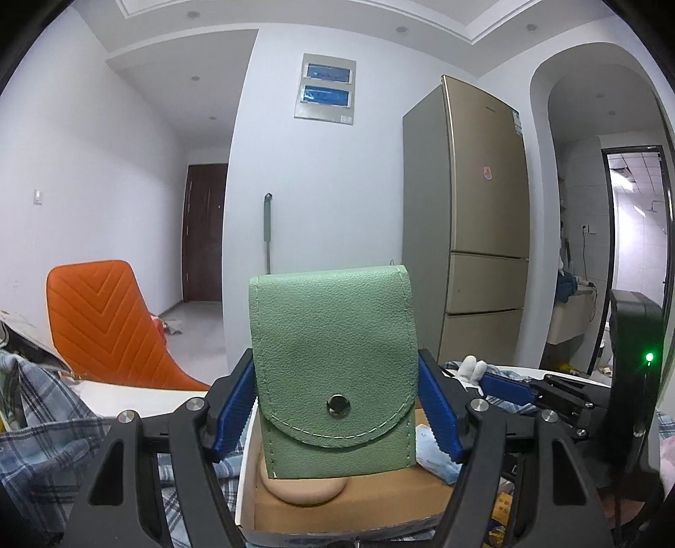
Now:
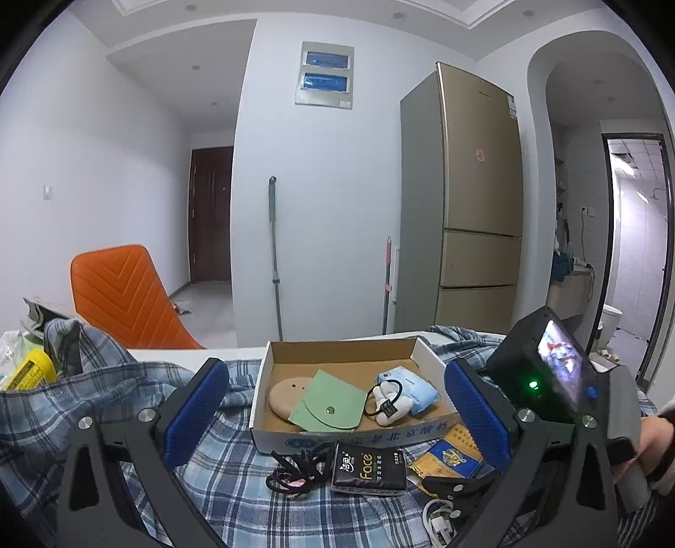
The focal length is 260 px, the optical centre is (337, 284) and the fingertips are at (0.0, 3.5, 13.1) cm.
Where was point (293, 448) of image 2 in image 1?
[297, 545]
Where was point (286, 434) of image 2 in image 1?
[287, 535]
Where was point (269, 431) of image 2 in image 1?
[264, 532]
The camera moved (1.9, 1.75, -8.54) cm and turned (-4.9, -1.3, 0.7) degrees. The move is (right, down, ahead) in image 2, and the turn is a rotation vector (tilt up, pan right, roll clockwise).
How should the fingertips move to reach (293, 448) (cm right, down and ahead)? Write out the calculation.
Match in image 1: (297, 545)
Lens distortion: too large to triangulate
Depth: about 21.3 cm
Right of the camera: about -4.3 cm
Down from the camera: about 15.9 cm
From the fingertips = (right, down, depth) - fingertips = (-4.3, 15.9, 21.3) - (0.0, 3.5, 13.1) = (-4.3, 12.4, 8.2) cm
Is that point where the fingertips would close? no
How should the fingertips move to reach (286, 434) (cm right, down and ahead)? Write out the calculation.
Match in image 1: (287, 535)
Lens distortion: too large to triangulate
Depth: about 20.6 cm
Right of the camera: about -4.7 cm
Down from the camera: about 13.7 cm
From the fingertips = (right, down, depth) - fingertips = (-4.7, 13.7, 20.6) - (0.0, 3.5, 13.1) = (-4.7, 10.2, 7.5) cm
Is that point where the fingertips would close? no
